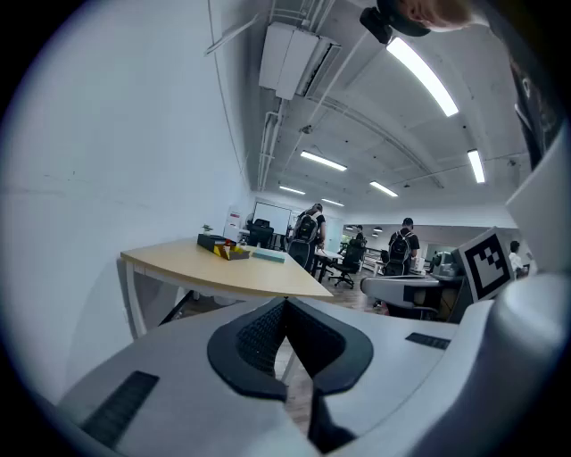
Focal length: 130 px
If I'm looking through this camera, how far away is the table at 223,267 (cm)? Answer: That's 65.8 centimeters.
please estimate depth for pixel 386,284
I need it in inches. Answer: It's roughly 4.9 inches from the lens.
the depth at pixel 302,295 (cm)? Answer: Roughly 54.7 centimeters from the viewpoint.
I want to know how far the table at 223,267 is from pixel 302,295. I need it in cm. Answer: Roughly 42.2 centimeters in a straight line.
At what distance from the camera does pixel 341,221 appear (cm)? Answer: Its depth is about 547.0 centimeters.
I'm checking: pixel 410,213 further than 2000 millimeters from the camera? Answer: yes
